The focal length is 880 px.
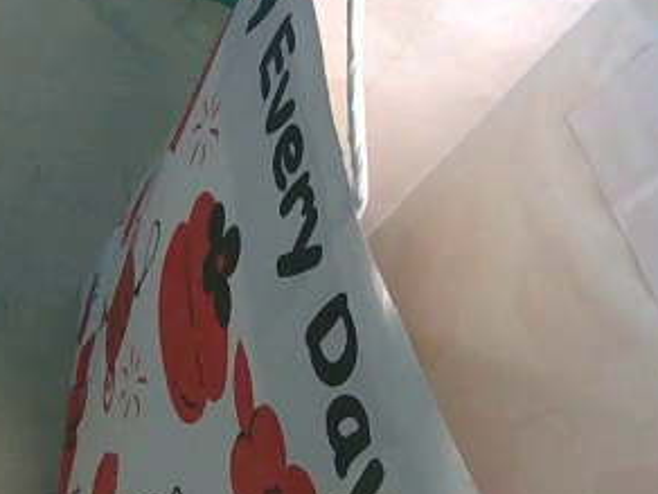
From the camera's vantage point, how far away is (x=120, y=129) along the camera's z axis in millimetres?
489

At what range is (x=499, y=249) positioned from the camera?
31.1 centimetres

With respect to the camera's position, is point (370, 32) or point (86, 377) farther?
point (86, 377)

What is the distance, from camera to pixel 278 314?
0.18 metres

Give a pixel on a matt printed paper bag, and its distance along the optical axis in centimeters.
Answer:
[519, 287], 30.2 centimeters

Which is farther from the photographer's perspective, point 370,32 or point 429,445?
point 370,32

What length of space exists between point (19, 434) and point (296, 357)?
240 millimetres

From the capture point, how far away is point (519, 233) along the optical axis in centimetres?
30.4

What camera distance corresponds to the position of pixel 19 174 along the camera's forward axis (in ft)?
1.43

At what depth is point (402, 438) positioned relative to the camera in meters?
0.14

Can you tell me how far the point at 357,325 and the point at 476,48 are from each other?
0.18 m

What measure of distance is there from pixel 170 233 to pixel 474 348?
0.13 meters

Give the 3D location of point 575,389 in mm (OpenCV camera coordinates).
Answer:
(77, 44, 279)

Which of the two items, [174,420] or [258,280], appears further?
[174,420]

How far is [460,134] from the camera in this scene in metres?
0.34

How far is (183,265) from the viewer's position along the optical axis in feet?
0.77

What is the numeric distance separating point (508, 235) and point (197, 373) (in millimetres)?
135

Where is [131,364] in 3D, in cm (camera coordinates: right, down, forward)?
(-5.8, 3.4, 25.6)
